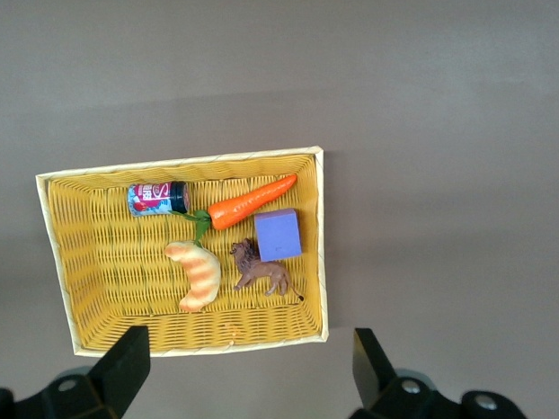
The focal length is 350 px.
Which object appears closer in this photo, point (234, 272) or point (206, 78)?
point (206, 78)

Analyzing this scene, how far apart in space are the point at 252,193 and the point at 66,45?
34.3 cm

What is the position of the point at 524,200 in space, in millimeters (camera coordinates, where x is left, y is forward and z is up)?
(-396, 558, 15)

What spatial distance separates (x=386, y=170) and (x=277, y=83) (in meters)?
0.214

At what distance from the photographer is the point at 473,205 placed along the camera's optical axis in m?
0.557

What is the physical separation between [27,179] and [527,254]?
0.811m

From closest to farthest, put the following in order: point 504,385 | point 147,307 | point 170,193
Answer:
point 170,193
point 147,307
point 504,385

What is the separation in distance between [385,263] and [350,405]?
0.272 meters

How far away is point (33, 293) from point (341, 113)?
57.2 centimetres

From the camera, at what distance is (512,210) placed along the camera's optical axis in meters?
0.561

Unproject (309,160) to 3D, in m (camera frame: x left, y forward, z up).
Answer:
(-0.042, 0.491, 0.069)

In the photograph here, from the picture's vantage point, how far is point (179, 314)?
574 mm

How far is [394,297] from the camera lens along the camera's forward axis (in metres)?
0.583

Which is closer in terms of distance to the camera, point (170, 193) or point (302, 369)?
point (170, 193)

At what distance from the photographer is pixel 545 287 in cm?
58.8

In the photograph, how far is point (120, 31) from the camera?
0.492 meters

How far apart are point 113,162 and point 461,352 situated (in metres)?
0.662

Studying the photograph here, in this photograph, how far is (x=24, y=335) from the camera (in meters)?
0.577

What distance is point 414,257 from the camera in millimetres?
571

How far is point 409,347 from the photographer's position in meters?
0.603

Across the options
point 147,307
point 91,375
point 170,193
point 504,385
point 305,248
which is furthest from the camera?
point 504,385

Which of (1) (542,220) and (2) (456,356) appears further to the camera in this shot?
(2) (456,356)

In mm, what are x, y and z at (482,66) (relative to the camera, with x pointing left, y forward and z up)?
(-304, 517, 214)
